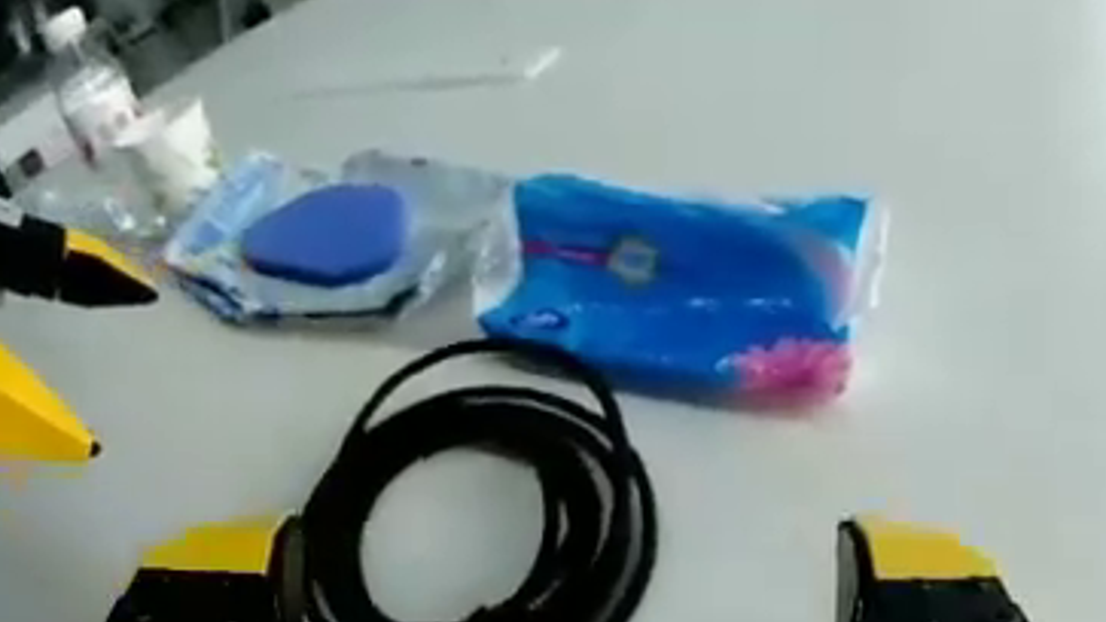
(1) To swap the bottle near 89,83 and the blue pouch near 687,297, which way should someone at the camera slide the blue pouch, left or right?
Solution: left
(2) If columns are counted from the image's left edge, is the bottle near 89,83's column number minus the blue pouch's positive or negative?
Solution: negative
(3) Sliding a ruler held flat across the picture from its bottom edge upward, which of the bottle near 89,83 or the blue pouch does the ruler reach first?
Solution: the blue pouch
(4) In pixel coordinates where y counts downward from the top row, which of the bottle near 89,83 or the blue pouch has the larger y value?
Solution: the blue pouch
